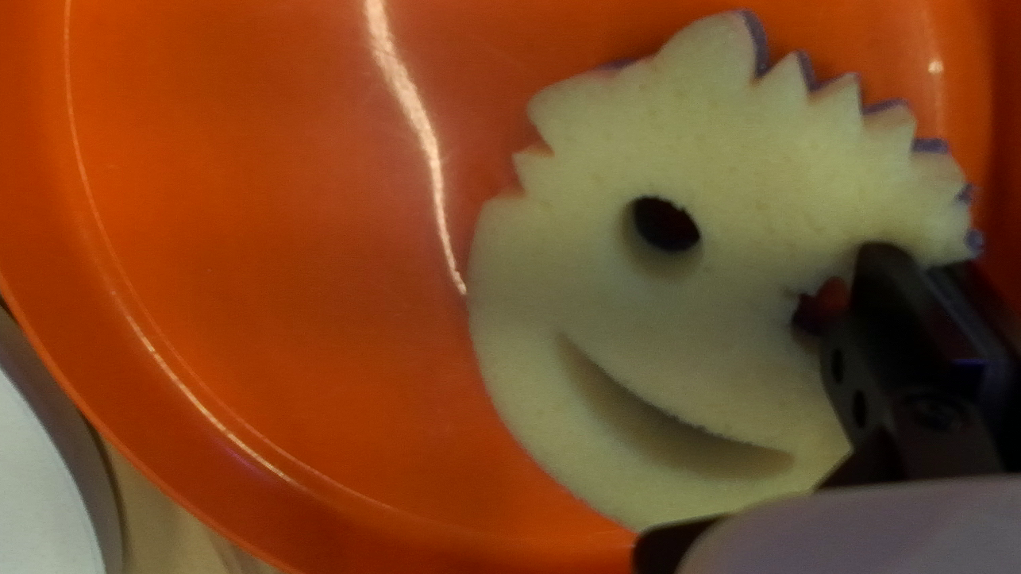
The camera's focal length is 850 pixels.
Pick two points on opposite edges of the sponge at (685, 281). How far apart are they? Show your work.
Physical size ≈ 9.7 cm
Edges: (557, 480), (815, 82)
Size in the image = √((815 − 557)² + (480 − 82)²) = 474 px
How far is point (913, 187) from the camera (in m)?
0.144
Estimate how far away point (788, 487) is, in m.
0.172
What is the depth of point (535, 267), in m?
0.171
